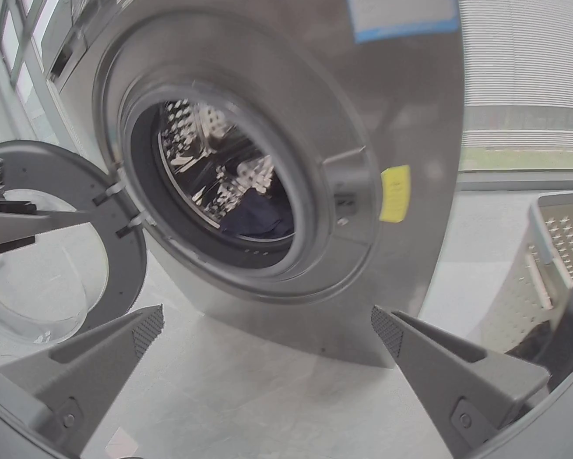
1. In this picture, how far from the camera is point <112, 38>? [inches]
Close to 6.0 inches.
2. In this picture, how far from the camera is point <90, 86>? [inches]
Close to 8.4 inches.
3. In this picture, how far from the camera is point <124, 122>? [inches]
Close to 9.6 inches.
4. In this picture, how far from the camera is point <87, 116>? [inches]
Close to 10.3 inches.
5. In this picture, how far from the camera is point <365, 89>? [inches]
Close to 5.3 inches.
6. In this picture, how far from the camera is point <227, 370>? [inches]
Close to 21.9 inches.
